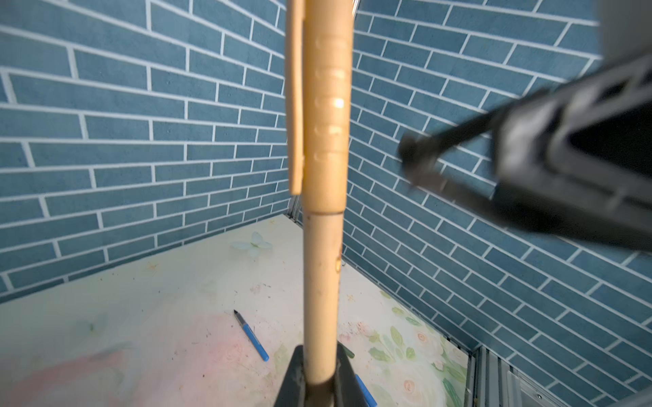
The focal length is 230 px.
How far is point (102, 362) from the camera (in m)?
0.356
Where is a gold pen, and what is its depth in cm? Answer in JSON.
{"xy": [320, 20], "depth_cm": 5.1}
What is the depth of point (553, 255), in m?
0.510
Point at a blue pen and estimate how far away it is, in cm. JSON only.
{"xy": [241, 320], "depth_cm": 47.5}
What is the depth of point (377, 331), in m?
0.571
